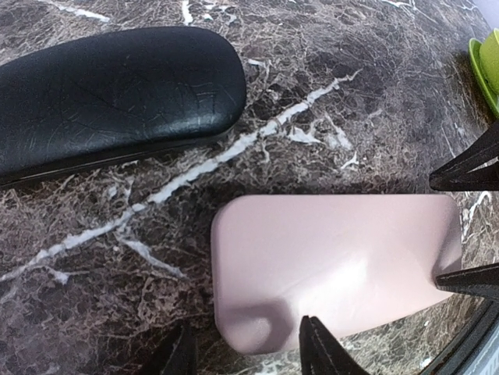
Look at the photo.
- axial distance tip to the black case at column 92, row 101: 3.6 centimeters
- vertical aim offset for the black case at column 92, row 101, gripper frame: 8.1 centimeters up
- alignment offset from the gripper axis to the pink case at column 351, row 261: 4.7 centimeters right, 1.1 centimeters up
- the black case at column 92, row 101 sideways correction: 6.3 centimeters left
- end effector approach offset of the pink case at column 351, row 261: 2.7 centimeters
